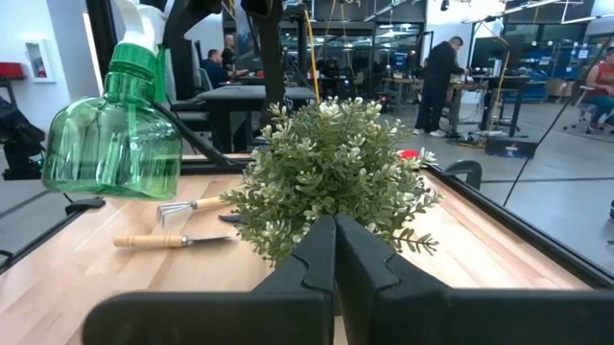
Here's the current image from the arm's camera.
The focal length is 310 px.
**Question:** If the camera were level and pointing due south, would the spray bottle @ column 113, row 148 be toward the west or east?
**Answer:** east

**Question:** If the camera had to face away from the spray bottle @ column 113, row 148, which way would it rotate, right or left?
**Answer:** right

